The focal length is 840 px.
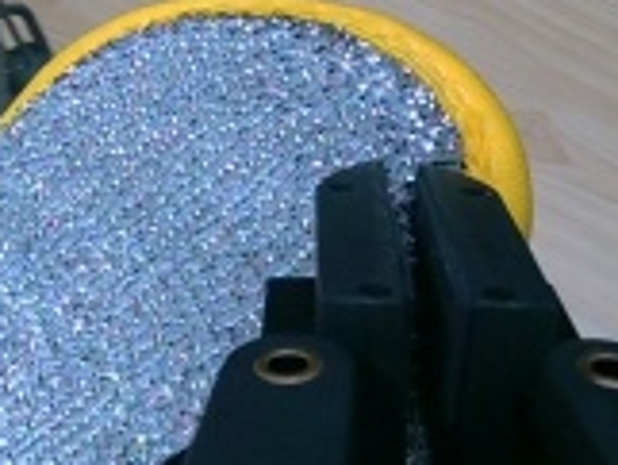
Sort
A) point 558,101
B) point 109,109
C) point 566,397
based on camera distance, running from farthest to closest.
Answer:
1. point 558,101
2. point 109,109
3. point 566,397

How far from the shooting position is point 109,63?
0.490ft

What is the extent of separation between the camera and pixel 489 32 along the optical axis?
381 millimetres

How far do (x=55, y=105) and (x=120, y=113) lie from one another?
0.049 feet

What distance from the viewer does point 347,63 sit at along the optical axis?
13.1 centimetres

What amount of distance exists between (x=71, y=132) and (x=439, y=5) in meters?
0.285

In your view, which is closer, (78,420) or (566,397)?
(566,397)

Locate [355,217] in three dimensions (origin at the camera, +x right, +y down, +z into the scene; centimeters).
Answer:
(0.5, -0.2, 9.6)

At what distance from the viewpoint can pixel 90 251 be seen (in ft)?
0.424

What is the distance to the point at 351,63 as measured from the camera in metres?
0.131

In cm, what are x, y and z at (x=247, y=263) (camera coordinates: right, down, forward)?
(-0.8, 0.4, 11.7)

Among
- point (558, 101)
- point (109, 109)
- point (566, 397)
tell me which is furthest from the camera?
point (558, 101)

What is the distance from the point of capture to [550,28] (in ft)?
1.243

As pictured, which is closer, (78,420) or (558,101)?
(78,420)

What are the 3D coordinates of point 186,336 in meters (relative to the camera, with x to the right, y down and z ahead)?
(-0.017, 0.014, 0.114)

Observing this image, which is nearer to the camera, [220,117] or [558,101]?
[220,117]

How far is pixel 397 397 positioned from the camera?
8.0 cm

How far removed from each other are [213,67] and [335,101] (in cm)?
2.5

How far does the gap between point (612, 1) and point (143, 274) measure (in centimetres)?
33.2

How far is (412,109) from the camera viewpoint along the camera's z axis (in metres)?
0.123

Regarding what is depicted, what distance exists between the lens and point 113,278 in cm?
12.5

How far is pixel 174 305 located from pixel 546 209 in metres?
0.239

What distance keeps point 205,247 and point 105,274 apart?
0.017 meters
